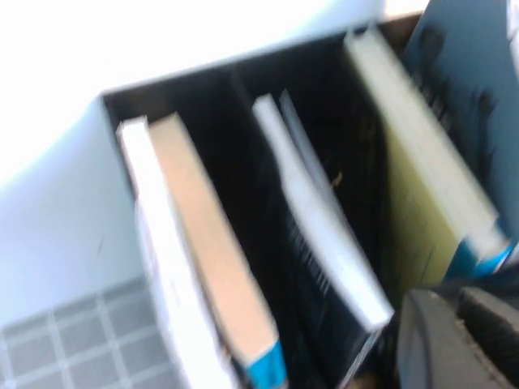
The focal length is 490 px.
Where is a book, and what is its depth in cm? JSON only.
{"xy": [345, 309], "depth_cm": 26.1}
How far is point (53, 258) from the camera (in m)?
0.433
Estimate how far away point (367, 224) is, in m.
0.375
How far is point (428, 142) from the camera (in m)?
0.289
